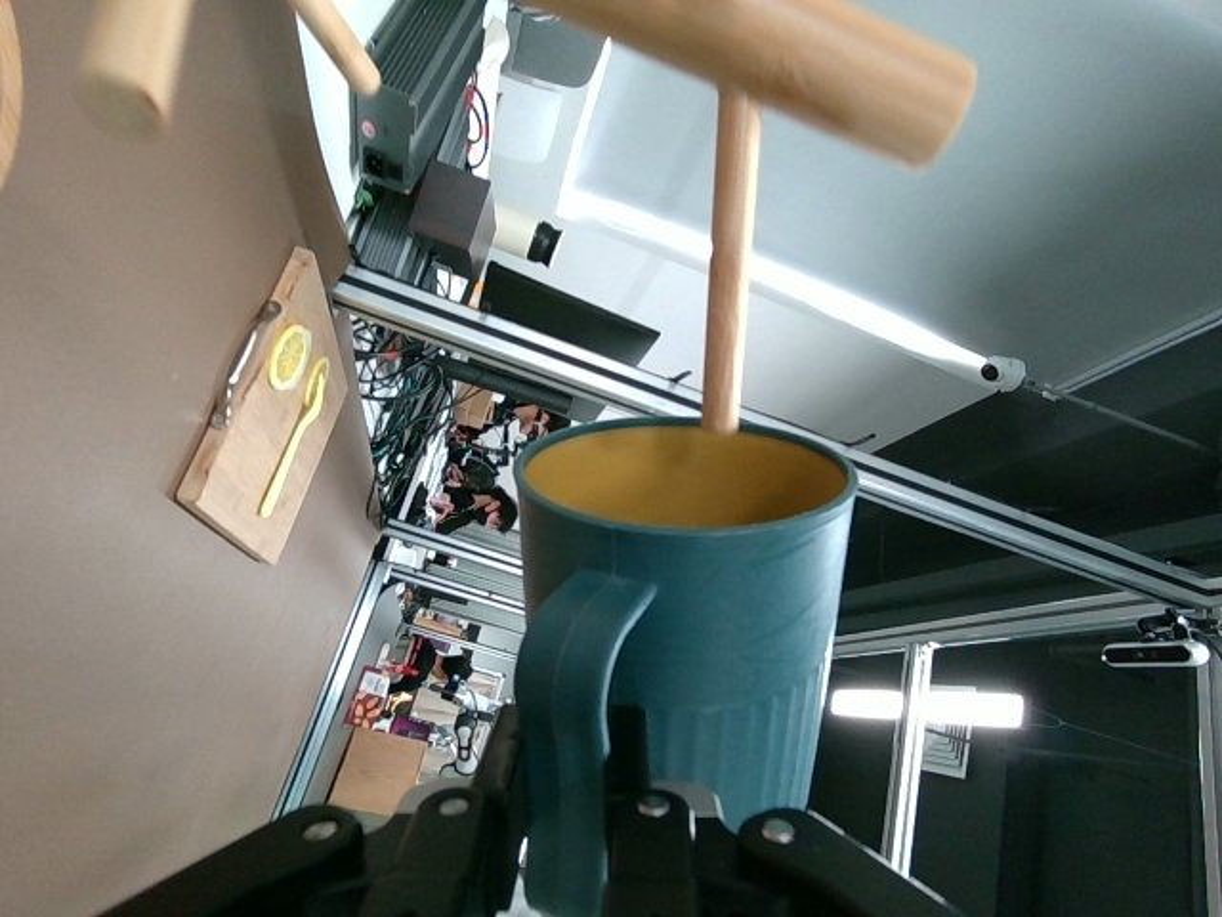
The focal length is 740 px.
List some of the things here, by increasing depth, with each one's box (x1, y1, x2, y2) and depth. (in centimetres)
1. wooden cutting board: [176, 248, 348, 564], 61.0 cm
2. lemon slice: [267, 323, 311, 392], 64.4 cm
3. yellow spoon: [260, 357, 328, 518], 76.4 cm

